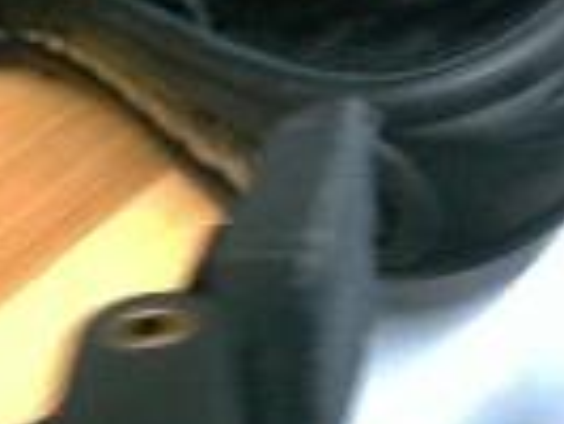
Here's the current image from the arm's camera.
Q1. The point at (2, 307) is how far from the camera?
A1. 14.8 centimeters.

Q2. Find the distance between the point at (125, 379) and the camera.
A2. 6.6 centimeters.

Q3. How far off is the point at (544, 120) from whoever took this picture?
A3. 11.9 centimeters.

